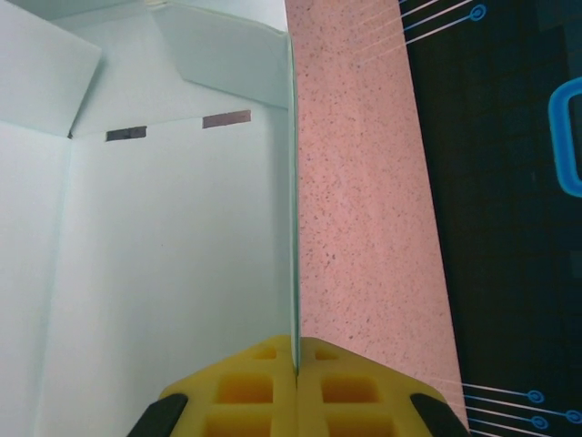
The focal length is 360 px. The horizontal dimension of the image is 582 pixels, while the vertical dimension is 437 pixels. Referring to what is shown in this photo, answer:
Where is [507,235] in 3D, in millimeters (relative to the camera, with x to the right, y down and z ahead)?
(281, 17, 461)

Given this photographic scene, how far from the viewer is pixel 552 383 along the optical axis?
45.8 centimetres

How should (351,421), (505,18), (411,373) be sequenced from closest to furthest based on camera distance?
(351,421), (411,373), (505,18)

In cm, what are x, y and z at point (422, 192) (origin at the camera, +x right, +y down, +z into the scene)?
(17.0, -3.9, 46.4)

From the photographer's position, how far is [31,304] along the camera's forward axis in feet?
0.42

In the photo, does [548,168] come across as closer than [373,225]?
No

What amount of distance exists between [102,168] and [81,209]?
18mm

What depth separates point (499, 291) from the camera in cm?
47.9

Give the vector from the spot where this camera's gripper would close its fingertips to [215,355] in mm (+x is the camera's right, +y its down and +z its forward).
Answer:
(-26, 8, 20)

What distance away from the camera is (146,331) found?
4.94 inches

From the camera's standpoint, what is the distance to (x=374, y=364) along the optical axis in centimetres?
7.4

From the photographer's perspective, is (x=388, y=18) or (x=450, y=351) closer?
(x=388, y=18)

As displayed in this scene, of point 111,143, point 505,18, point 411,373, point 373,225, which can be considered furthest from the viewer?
point 505,18

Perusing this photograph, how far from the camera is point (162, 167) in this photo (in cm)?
13.2

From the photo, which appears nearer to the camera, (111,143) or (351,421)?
(351,421)

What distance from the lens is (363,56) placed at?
1.230ft

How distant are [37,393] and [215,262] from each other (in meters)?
0.08

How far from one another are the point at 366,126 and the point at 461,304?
12.37 inches

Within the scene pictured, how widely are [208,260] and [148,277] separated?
0.03m

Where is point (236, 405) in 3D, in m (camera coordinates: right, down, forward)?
(-0.009, 0.031, 0.060)

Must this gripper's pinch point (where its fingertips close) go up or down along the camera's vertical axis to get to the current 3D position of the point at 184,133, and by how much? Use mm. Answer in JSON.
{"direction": "up", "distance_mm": 67}

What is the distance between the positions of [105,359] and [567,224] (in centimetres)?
49.4

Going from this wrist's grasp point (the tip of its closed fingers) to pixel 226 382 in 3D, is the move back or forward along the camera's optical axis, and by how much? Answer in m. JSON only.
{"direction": "back", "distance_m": 0.023}

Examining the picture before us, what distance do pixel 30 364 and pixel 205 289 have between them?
0.07 m

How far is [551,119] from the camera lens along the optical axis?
411mm

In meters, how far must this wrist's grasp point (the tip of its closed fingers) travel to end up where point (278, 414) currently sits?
0.04

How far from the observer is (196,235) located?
0.12 meters
